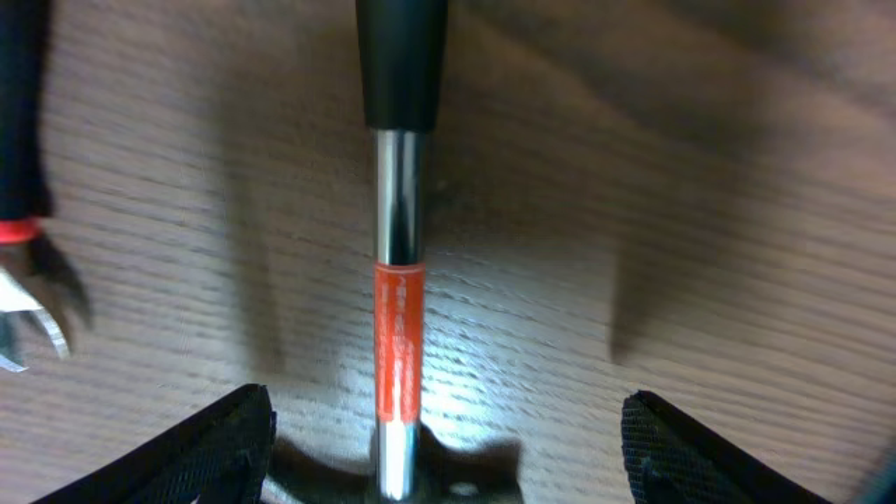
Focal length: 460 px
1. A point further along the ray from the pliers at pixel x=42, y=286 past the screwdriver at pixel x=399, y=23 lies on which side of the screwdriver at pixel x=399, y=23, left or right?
Right.
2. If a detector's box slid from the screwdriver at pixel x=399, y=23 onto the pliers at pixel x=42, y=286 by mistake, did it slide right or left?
Left.
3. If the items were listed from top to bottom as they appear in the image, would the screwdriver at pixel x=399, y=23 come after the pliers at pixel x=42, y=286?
No.
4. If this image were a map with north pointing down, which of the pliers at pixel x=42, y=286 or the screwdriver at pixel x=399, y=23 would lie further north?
The pliers.
